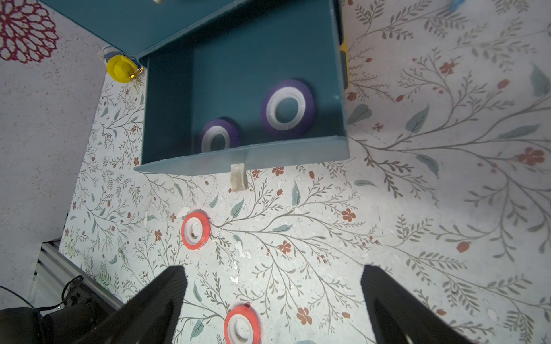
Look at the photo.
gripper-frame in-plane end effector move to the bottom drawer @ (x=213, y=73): Left 76 millimetres, then up 80 millimetres.
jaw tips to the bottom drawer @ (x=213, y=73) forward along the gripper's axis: 198 millimetres.
